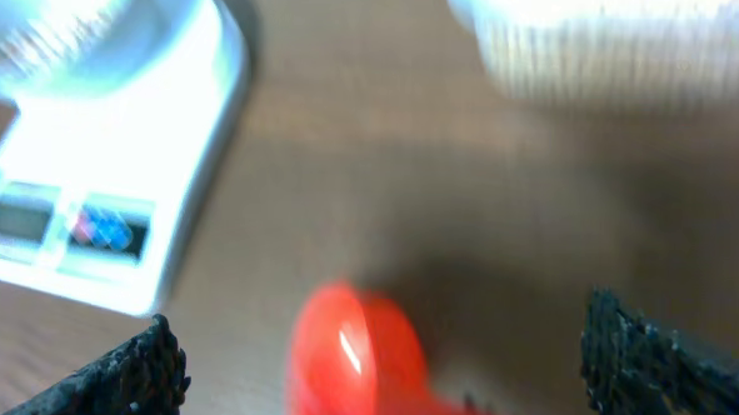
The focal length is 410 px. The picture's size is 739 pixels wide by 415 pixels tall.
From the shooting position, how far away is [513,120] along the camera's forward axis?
21.9cm

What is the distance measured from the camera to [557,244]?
0.19m

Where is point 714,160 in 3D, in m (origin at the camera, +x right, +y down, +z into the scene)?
(0.161, -0.022, 0.188)

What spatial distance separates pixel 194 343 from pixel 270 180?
0.10 m

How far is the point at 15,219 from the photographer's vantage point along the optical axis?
25.1 centimetres

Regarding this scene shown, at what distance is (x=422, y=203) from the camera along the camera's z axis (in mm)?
212

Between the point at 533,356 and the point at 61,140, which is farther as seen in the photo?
the point at 61,140

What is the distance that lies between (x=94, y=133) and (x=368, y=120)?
172mm

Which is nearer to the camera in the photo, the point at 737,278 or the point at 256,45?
the point at 737,278

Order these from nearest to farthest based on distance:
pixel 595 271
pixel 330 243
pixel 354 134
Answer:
pixel 595 271 < pixel 330 243 < pixel 354 134

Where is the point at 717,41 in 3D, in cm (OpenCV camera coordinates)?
(13.2, -6.3, 15.2)

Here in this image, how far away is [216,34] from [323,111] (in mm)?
81

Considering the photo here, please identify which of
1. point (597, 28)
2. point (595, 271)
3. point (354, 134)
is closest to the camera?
point (597, 28)

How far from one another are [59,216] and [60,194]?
1.5 centimetres

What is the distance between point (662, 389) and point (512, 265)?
125 mm

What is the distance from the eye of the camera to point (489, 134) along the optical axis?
21.9 cm

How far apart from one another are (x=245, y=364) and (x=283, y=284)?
0.04 metres

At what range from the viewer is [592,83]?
0.650ft

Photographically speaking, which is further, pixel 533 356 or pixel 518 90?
pixel 518 90

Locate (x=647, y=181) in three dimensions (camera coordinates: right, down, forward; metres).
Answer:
(0.131, -0.012, 0.191)

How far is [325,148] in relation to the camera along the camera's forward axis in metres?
0.24

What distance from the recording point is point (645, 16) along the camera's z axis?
5.75 inches

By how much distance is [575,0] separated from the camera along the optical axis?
151 mm
